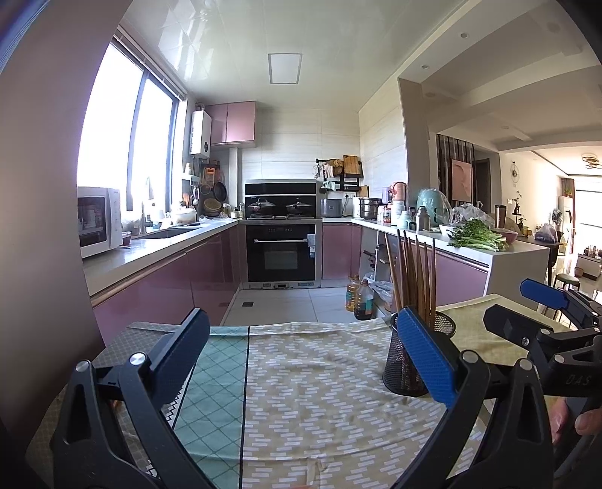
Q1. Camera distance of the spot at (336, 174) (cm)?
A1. It's about 289.2 centimeters away.

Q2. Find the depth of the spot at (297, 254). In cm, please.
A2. Depth: 251.3 centimeters.

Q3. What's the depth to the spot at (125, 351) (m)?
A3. Roughly 0.282 meters from the viewpoint.

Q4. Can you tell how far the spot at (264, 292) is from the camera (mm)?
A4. Maybe 2478 millimeters.

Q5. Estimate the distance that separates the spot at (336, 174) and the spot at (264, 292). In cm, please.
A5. About 171.4 centimeters, straight-line.

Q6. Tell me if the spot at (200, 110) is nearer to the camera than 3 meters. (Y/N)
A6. Y.

